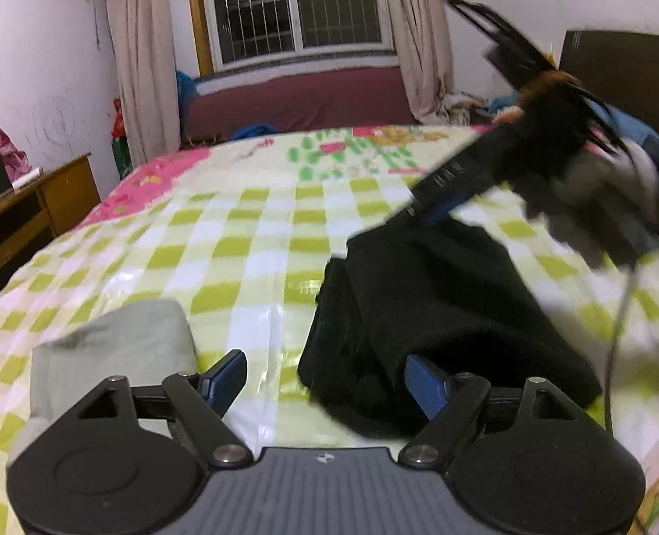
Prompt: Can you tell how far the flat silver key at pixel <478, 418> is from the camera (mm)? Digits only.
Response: Not in this picture.

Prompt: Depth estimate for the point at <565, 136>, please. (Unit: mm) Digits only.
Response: 154

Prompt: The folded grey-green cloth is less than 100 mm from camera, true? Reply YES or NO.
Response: NO.

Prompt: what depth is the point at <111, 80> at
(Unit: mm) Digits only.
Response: 1647

